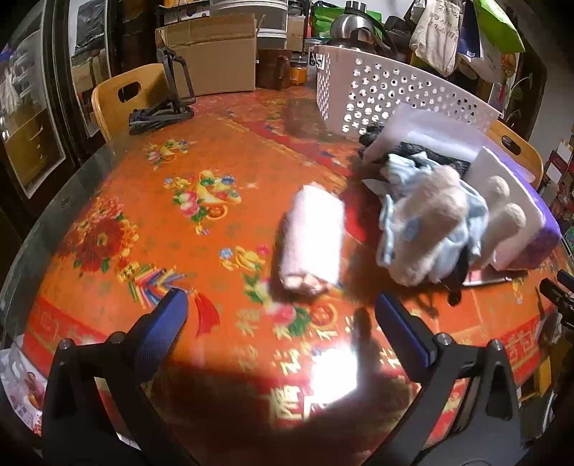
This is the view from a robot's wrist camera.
Question: What's the range from the camera to the black stand? No need to be exact. Write numbers in words.
Answer: two hundred ninety-eight millimetres

Question: Does this frame include the red floral table? True or false?
Answer: true

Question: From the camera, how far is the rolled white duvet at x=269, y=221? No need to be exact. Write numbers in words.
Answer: can't see any rolled white duvet

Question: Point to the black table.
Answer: no black table in view

